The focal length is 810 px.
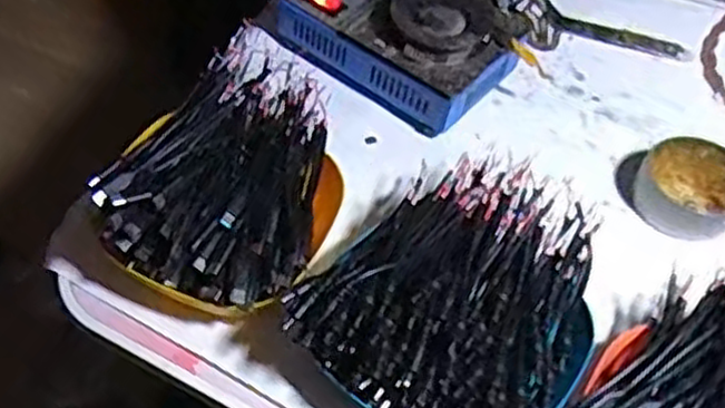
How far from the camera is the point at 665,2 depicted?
69.7 centimetres

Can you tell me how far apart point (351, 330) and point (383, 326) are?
0.64 inches

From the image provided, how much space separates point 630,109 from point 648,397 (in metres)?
0.26

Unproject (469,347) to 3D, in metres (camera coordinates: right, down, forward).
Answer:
(0.051, 0.072, 0.416)

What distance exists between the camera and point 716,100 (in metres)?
0.62

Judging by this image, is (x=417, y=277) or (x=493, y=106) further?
(x=493, y=106)

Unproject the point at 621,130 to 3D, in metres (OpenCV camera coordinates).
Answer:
(0.173, -0.049, 0.600)

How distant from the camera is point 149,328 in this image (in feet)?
1.53

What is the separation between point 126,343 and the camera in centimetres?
46.2

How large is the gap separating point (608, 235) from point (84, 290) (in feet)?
1.08

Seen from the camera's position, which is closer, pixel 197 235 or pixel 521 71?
pixel 197 235

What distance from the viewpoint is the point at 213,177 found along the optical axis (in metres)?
0.47

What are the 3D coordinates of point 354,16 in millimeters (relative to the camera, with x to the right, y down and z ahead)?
(-8, -130, 583)

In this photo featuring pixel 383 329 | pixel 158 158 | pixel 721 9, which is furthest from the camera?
pixel 721 9

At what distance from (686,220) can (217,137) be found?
29.8cm

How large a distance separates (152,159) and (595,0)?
39.9 cm

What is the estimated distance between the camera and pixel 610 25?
2.168 feet

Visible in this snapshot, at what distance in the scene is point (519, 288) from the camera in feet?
1.50

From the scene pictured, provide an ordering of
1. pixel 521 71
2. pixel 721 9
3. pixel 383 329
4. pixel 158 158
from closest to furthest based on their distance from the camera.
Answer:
1. pixel 383 329
2. pixel 158 158
3. pixel 521 71
4. pixel 721 9

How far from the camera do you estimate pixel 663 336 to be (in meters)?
0.46

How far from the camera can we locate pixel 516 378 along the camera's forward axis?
1.383 feet

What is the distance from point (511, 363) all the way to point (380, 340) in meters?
0.07
